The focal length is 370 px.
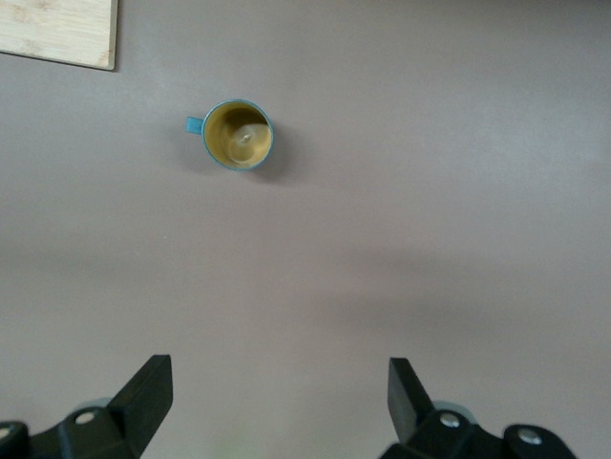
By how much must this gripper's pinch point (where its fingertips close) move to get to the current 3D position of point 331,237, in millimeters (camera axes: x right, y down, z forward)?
(47, -50, 396)

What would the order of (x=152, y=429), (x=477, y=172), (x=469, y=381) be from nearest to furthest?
(x=152, y=429)
(x=477, y=172)
(x=469, y=381)

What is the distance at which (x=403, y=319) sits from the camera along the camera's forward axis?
593mm

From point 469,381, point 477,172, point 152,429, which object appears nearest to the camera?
point 152,429

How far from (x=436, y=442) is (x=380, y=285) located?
1.611ft

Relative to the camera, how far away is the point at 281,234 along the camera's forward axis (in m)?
0.56

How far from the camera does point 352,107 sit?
20.55 inches

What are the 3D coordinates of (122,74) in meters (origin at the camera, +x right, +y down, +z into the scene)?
(-0.253, -0.214, 0.499)

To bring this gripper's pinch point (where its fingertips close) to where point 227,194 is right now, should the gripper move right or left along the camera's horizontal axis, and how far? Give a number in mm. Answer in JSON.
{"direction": "left", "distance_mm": 106}

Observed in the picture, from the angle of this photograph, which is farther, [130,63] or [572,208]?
[572,208]

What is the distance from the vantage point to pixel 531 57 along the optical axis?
0.52 m

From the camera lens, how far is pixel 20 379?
585 mm

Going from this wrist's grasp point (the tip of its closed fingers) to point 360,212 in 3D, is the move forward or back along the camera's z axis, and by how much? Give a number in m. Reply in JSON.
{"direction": "forward", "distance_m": 0.390}

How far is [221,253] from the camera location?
0.56 m

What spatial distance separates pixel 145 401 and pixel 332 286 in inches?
18.13

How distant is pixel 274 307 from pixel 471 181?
1.166ft

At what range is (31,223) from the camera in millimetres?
535

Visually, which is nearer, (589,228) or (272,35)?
(272,35)

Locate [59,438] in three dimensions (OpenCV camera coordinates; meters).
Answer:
(-0.067, 0.056, 0.098)

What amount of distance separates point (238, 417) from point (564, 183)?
0.64 m

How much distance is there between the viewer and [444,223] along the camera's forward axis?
0.56 m

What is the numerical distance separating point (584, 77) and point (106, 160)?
69.5 centimetres

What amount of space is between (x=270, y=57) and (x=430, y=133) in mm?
249

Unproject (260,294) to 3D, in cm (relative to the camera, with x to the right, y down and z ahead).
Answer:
(-7.4, 9.8, 57.3)

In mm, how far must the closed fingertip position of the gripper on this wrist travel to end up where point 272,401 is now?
504

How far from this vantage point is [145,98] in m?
0.51

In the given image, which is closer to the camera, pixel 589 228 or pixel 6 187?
pixel 6 187
